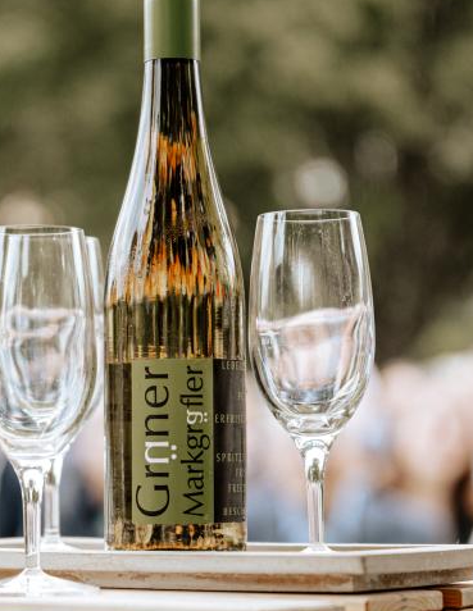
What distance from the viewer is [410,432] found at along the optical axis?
4.07 meters

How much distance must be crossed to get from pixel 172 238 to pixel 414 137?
7.77 meters

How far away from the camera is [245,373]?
106 cm

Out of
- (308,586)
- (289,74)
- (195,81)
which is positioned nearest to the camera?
(308,586)

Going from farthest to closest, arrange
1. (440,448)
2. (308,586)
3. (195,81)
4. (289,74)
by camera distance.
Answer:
(289,74) → (440,448) → (195,81) → (308,586)

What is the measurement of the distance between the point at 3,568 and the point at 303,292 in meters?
0.26

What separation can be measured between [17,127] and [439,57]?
2.27 meters

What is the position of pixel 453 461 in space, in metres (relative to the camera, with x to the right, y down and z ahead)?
(0.53, 0.39, 4.08)

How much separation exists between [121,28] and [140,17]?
143 millimetres

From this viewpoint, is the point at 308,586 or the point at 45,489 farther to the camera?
the point at 45,489

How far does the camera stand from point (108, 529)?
3.37ft

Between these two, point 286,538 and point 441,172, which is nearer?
point 286,538

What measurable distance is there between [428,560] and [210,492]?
0.14m

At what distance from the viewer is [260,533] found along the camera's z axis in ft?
13.6

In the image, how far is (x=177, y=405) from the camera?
38.9 inches

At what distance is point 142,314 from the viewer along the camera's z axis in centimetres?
106

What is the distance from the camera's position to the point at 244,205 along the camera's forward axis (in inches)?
343

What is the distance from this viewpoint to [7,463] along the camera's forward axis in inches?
159

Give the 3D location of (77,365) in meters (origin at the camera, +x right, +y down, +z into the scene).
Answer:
(-0.10, 0.04, 0.98)

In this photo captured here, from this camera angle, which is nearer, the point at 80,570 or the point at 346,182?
the point at 80,570

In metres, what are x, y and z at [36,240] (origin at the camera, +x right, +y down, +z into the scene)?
(-0.12, -0.04, 0.99)

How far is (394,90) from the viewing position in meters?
8.54

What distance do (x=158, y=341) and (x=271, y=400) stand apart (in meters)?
0.10
